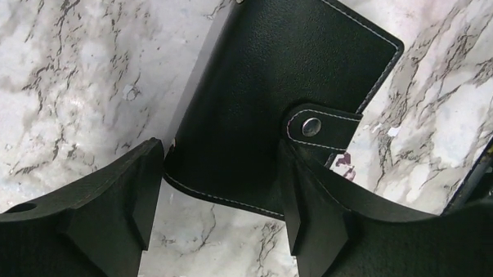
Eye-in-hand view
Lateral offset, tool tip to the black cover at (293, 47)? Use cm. 3.1 centimetres right
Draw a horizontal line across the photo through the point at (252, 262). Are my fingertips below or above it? above
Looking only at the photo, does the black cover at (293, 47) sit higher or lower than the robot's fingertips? higher
